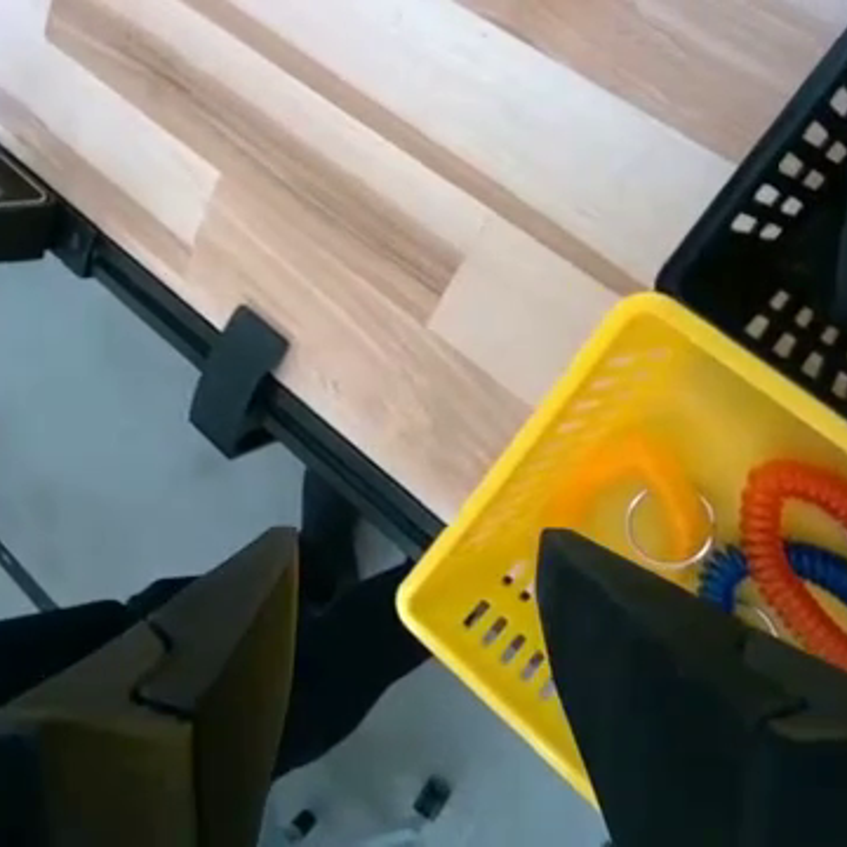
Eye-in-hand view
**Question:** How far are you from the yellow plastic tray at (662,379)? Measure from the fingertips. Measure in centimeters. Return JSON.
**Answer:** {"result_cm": 13.4}

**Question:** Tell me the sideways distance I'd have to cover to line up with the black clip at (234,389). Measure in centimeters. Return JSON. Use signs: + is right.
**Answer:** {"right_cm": -5.5}

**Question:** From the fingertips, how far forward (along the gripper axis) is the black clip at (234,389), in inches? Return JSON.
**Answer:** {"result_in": 7.5}

